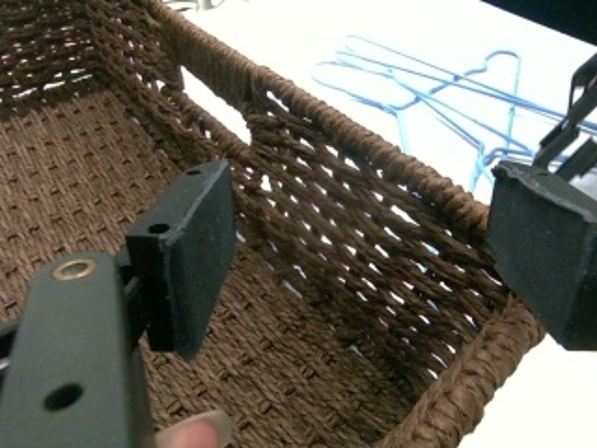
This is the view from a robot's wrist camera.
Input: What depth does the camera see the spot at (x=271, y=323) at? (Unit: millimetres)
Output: ~218 millimetres
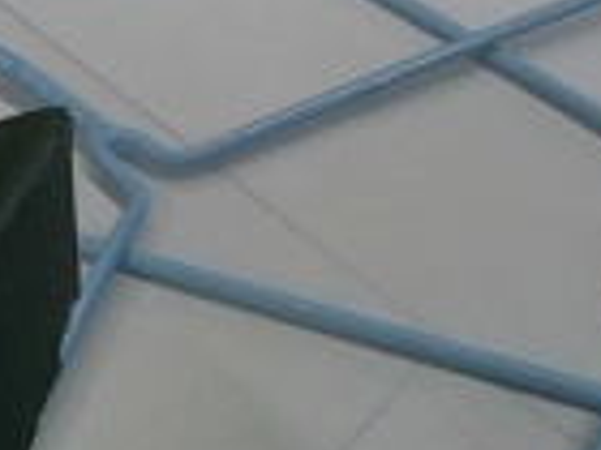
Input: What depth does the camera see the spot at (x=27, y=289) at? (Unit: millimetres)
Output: ~84 millimetres
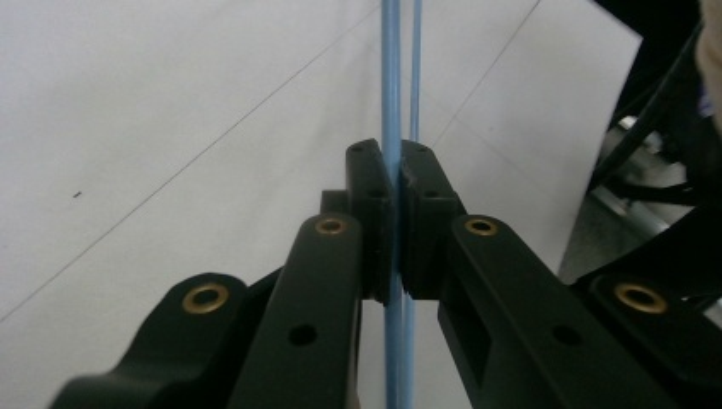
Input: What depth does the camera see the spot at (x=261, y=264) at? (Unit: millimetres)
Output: ~173 millimetres
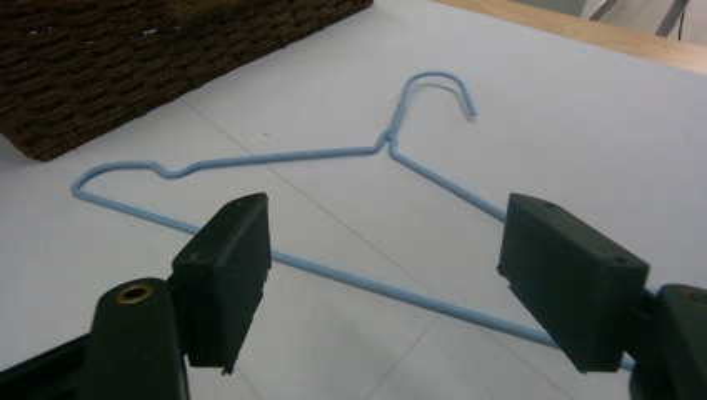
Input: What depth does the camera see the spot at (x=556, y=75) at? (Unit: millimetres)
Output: ~305 millimetres
